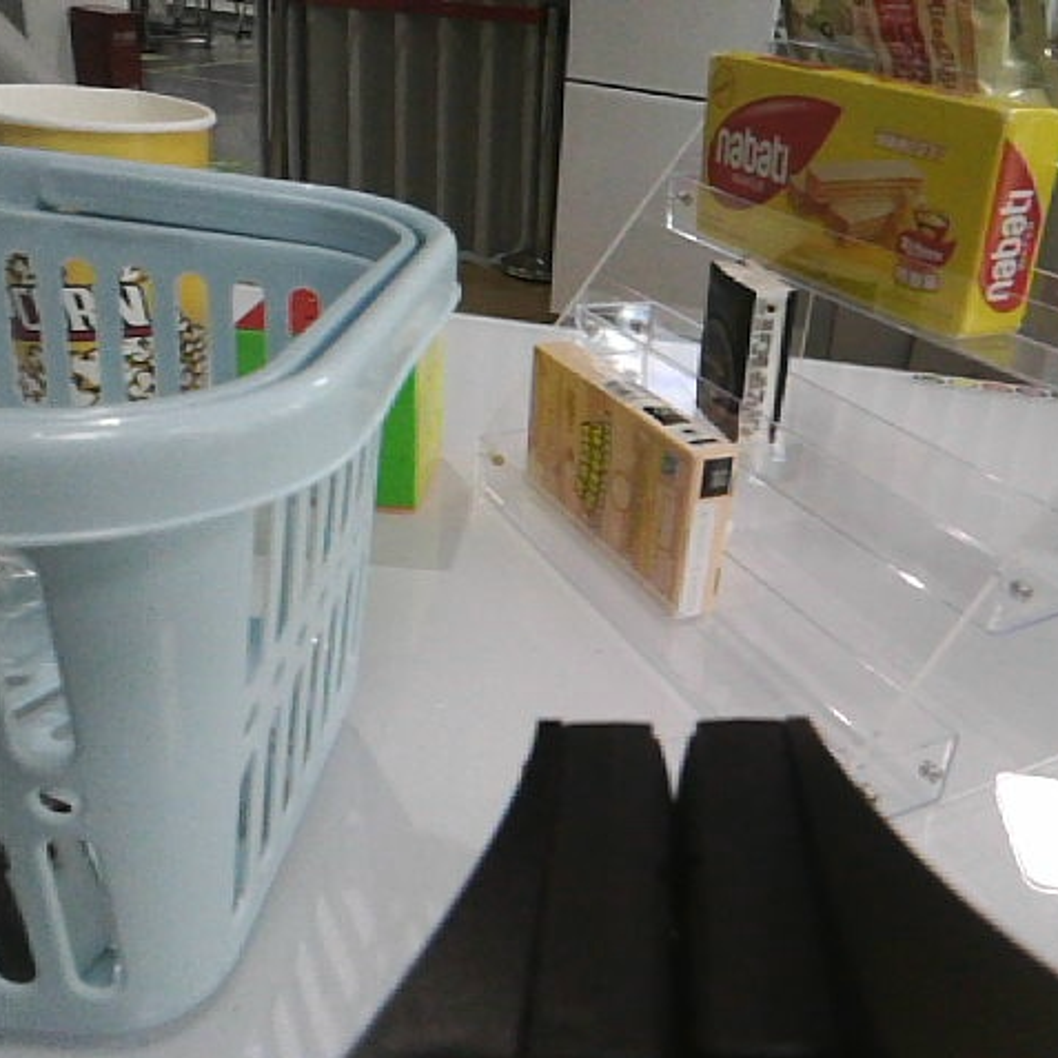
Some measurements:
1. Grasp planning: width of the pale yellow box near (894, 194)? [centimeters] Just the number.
9.2
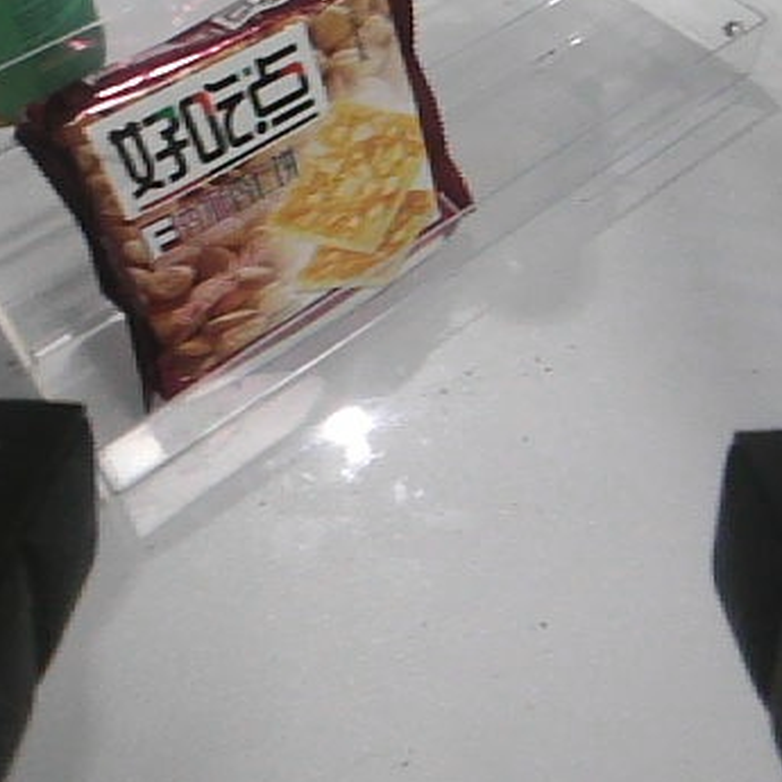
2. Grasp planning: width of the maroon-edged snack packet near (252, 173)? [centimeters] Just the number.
13.8
